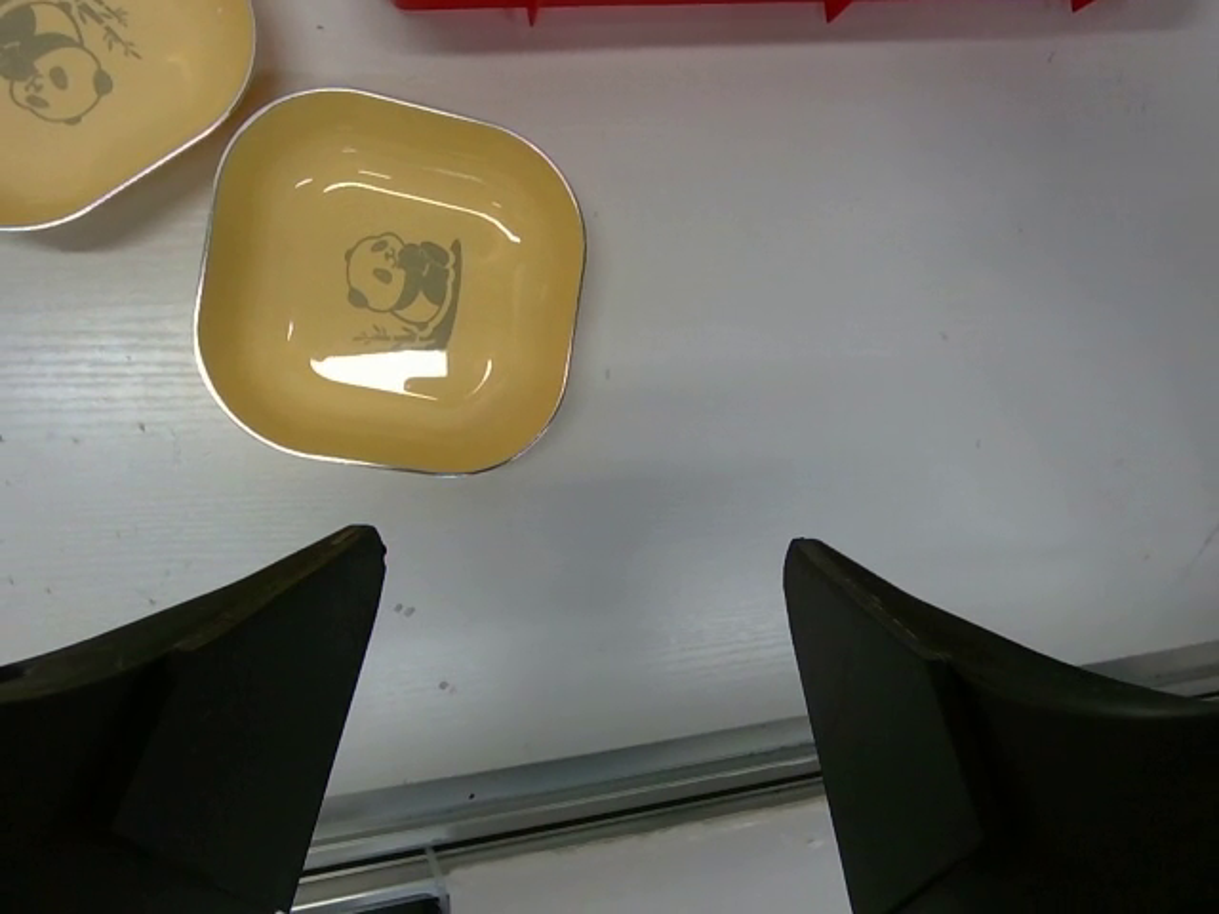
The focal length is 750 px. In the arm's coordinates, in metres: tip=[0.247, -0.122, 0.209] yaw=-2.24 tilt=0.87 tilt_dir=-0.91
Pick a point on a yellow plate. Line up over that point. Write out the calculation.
Yellow plate: at (395, 256)
Where the gripper would land: (483, 479)
Gap right in the image ≈ -0.039 m
Gap up in the image ≈ 0.097 m
Image right, in the arm's axes = (cos(yaw), sin(yaw)) = (cos(-2.24), sin(-2.24)) = (-0.620, -0.784)
Image up, in the arm's axes = (-sin(yaw), cos(yaw)) = (0.784, -0.620)
Move = gap right * image right + gap up * image up = -0.039 * (-0.620, -0.784) + 0.097 * (0.784, -0.620) = (0.100, -0.030) m
Target = tip + move = (0.247, -0.122) + (0.100, -0.030) = (0.347, -0.152) m
Length of the move = sqrt(0.100^2 + (-0.030)^2) = 0.104 m
Already lined up (within 0.02 m)? 0.104 >= 0.02, so no
